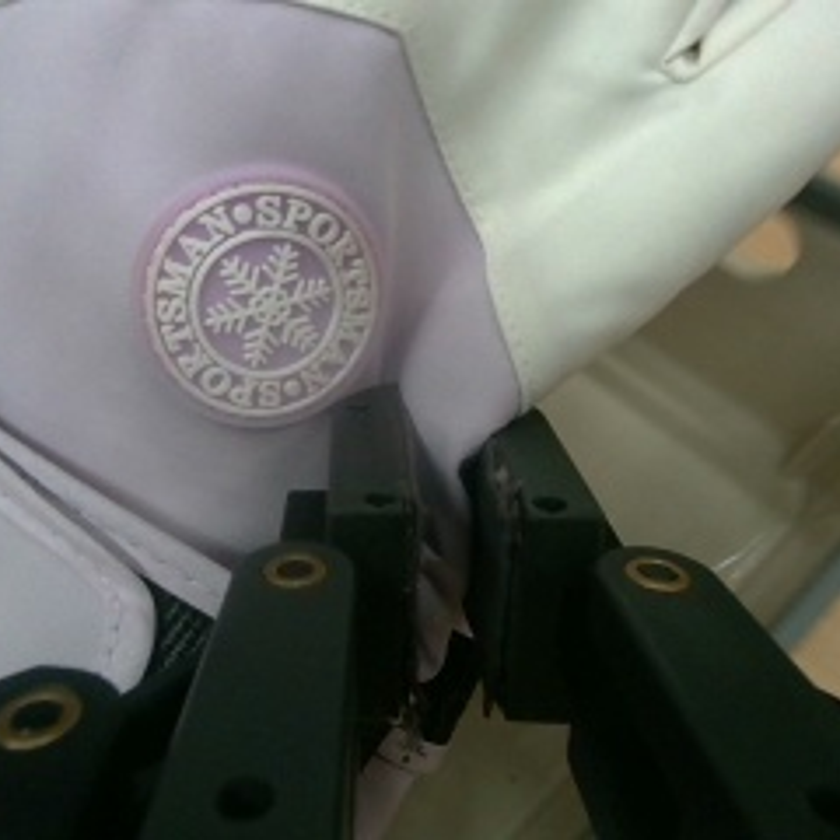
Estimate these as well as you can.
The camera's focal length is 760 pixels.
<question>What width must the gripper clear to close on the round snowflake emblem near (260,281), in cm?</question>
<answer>2.9 cm</answer>
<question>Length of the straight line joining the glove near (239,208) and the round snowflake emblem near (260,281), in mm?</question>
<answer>9 mm</answer>
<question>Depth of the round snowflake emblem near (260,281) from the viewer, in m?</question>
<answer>0.095 m</answer>
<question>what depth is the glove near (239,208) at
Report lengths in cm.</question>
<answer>9.3 cm</answer>
